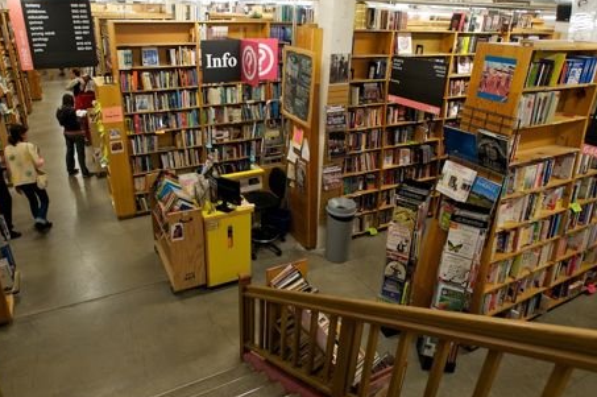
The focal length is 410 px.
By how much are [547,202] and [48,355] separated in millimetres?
5515

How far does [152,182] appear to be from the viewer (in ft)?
18.6

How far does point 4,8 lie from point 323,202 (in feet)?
44.1

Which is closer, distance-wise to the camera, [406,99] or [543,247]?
[543,247]

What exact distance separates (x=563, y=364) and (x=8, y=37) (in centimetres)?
1456

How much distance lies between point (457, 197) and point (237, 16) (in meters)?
7.30

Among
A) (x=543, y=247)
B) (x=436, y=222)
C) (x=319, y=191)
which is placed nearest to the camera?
(x=436, y=222)

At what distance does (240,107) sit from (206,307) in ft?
13.2

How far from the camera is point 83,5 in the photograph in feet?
14.9

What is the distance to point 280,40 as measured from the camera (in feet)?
24.7

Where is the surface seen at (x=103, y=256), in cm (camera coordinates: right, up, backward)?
(-281, -83, -573)

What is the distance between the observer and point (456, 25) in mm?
6661

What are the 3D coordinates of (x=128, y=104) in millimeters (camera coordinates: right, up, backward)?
(-2832, 1559, -6527)

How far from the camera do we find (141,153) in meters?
6.88

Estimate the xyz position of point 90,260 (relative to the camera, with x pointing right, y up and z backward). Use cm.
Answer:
(-294, -87, -561)

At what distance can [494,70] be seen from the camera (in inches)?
147

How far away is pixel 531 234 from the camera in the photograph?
4621 mm

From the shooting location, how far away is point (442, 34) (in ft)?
22.2

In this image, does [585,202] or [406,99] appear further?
[406,99]

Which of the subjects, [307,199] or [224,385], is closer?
[224,385]

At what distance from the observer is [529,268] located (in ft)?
15.7

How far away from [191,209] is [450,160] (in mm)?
2891

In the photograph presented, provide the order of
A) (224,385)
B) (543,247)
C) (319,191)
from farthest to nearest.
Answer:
(319,191) > (543,247) > (224,385)
